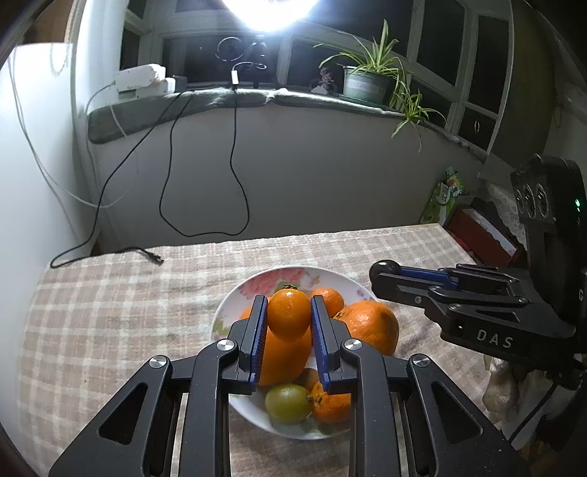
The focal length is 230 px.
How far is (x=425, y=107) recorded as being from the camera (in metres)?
1.316

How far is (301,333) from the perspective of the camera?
11.1 centimetres

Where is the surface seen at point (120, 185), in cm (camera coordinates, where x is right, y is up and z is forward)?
(-40.3, 14.0, 41.4)

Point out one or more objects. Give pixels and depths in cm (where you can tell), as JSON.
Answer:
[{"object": "small orange tomato", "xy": [289, 314], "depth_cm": 10.7}, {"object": "fruit", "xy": [385, 267], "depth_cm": 15.4}, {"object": "potted plant", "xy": [367, 83], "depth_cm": 48.9}, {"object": "window sill", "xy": [257, 99]}, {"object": "checked tablecloth", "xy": [121, 312], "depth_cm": 19.9}, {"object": "green tomato", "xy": [288, 403], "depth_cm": 12.6}]

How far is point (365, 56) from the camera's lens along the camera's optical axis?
486 mm

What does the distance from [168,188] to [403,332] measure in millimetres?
542

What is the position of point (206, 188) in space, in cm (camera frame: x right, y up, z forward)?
(-20.0, 13.5, 51.0)

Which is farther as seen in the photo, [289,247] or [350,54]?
[350,54]

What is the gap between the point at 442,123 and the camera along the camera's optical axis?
4.759ft

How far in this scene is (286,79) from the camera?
3.229 feet

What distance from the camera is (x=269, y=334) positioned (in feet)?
0.494

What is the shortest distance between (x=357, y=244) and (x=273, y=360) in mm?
253

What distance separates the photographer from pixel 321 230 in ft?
2.414

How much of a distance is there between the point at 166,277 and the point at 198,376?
225 millimetres

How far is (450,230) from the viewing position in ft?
2.546

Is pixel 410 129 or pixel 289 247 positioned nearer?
pixel 289 247

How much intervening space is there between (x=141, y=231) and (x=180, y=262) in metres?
0.355

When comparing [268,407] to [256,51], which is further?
[256,51]
